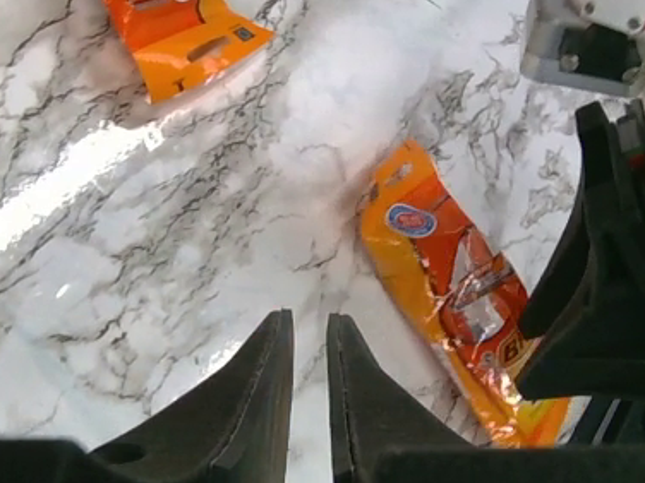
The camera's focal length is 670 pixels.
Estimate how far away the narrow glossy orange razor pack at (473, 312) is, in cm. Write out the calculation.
True span ≈ 17.0 cm
Edges: (375, 174), (558, 432)
Span in pixels = √((558 − 375)² + (432 − 174)²) = 316 px
Depth = focal length × true span / span in pixels = 670 × 17.0 / 316 = 36.0 cm
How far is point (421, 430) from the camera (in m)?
0.082
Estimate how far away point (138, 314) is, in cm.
27.5
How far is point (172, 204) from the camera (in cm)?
29.2
